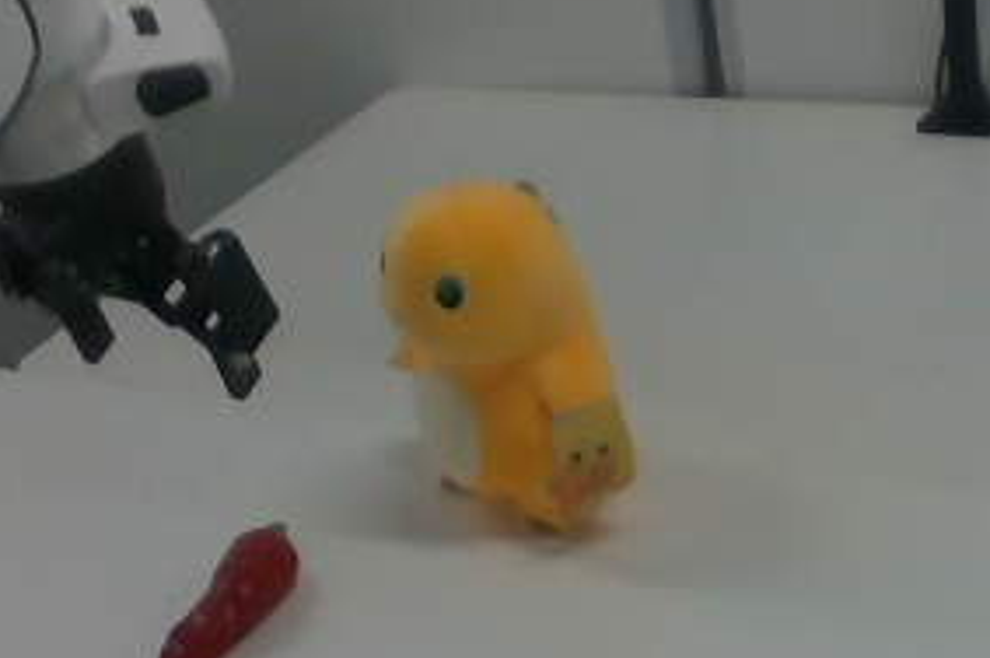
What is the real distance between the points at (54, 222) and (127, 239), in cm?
3.6
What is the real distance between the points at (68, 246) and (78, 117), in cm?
7.6
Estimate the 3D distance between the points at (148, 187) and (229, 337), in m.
0.085
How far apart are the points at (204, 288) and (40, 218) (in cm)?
8.3
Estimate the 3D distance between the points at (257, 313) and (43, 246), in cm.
10.7
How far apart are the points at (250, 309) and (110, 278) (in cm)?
6.9
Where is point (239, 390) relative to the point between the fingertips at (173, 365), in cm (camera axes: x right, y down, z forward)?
4.0, 1.5, -2.6
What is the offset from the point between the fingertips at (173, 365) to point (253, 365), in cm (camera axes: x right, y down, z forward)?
4.8, 0.3, -2.8
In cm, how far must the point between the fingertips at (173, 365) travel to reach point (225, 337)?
7.2
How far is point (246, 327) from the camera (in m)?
1.045
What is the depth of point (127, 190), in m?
0.996
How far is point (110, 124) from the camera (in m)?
0.956
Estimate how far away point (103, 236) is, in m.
1.000
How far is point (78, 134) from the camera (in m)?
0.951
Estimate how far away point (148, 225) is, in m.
1.015
